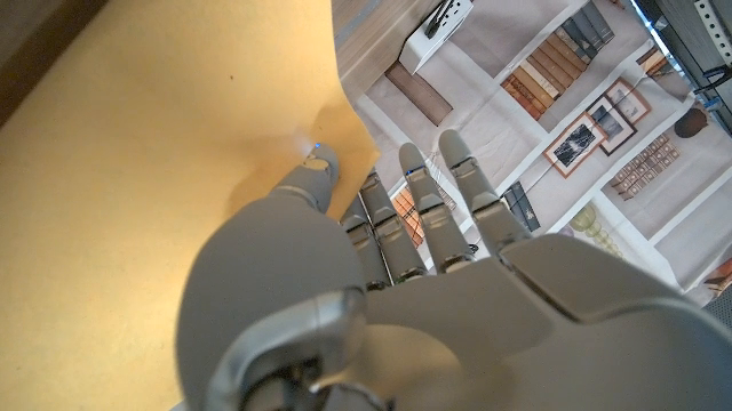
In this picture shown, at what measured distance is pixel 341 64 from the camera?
343 mm

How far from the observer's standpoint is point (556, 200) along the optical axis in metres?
0.535

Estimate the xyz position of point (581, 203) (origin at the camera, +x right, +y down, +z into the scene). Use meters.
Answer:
(0.453, -0.027, 0.534)

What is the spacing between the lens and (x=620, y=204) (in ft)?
1.750

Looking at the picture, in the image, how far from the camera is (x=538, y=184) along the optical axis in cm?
54.4

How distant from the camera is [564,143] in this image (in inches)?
21.54

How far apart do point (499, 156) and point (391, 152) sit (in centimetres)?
23.5

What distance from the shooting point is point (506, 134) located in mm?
549

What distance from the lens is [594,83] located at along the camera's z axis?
0.538 m

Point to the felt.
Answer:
(149, 171)

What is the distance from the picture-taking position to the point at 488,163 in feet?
1.789

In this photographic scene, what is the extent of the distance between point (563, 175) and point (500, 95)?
0.688 ft

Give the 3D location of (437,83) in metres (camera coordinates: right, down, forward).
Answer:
(0.157, -0.274, 0.564)

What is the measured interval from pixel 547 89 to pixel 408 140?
1.029ft

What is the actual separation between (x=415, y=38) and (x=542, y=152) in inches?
13.72
